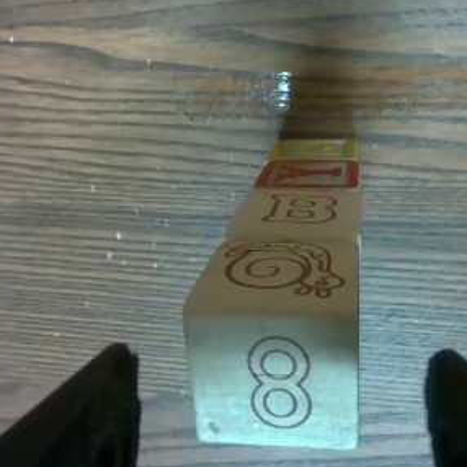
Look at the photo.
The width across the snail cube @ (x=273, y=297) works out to 1.1 inches.
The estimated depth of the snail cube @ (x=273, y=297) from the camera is 3.6 inches.
